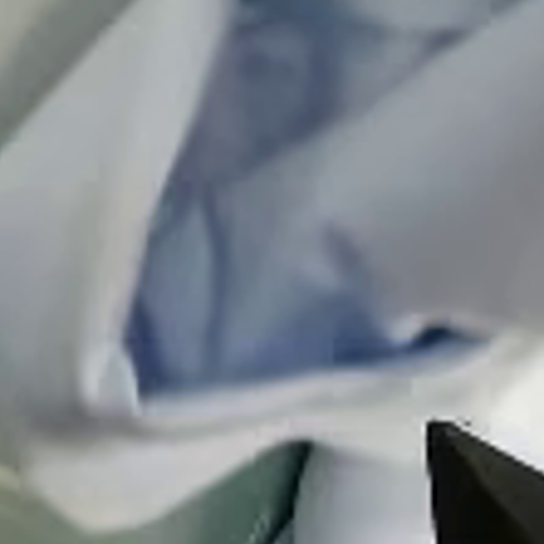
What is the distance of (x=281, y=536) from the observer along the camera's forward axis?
0.30m

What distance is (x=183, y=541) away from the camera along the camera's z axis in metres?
0.27

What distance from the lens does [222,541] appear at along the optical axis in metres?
0.28

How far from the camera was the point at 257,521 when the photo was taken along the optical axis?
29.2 centimetres

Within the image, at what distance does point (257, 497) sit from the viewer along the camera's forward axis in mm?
287

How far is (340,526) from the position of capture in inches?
11.25

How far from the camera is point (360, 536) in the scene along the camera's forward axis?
285 mm

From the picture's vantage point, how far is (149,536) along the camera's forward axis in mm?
253
